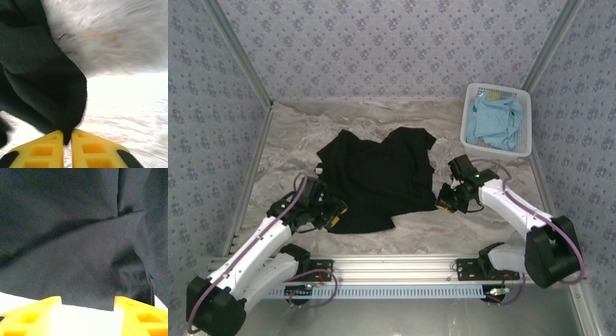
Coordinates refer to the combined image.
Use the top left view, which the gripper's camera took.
The left/right displacement of the black t-shirt at x=6, y=63 relative to the tool tip is 2.2 inches left.
Judging by the wrist camera, the tool tip reaches alignment with the black t-shirt at x=6, y=63 by moving up.
In the pointing direction, the distance still to close between the jaws and the black t-shirt at x=6, y=63 is 2.1 inches.
